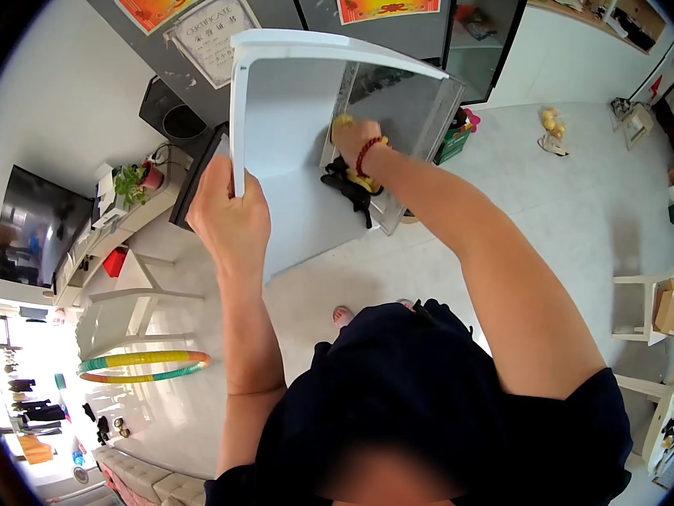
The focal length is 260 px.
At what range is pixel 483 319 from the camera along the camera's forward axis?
7.71 inches

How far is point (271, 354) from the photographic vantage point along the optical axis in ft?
1.02

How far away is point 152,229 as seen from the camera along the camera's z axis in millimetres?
1600

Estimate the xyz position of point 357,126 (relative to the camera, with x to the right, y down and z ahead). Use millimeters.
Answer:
(32, -212, 398)

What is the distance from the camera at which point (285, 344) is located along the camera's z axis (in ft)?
4.87

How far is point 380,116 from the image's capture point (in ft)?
2.42

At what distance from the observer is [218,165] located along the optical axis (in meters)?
0.19

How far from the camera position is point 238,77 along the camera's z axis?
13.9cm

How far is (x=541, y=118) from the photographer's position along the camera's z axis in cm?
127.6

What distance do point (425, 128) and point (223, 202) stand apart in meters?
0.30

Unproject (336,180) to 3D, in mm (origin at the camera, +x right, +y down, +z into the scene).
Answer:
(-1, -141, 495)

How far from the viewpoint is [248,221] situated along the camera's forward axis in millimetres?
219

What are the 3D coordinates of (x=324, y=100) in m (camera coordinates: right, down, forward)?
(-0.026, -0.282, 0.422)
